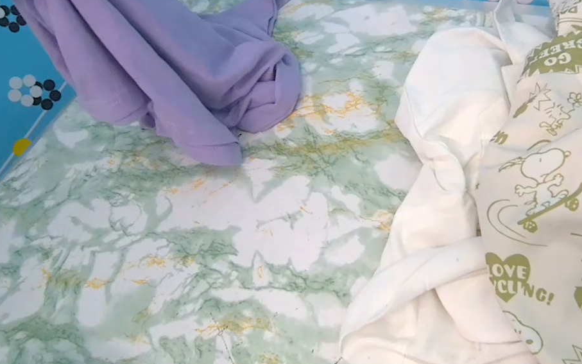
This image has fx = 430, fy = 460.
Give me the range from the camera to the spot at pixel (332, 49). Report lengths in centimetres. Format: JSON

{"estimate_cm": 56.8}

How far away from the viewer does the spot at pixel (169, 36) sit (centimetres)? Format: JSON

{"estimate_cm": 44.6}

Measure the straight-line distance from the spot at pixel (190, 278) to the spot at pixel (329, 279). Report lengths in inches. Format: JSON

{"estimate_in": 5.9}

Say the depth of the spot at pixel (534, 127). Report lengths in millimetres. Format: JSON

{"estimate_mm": 308}

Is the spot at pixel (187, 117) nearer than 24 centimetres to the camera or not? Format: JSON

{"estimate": false}

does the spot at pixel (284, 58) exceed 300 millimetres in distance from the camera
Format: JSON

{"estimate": true}

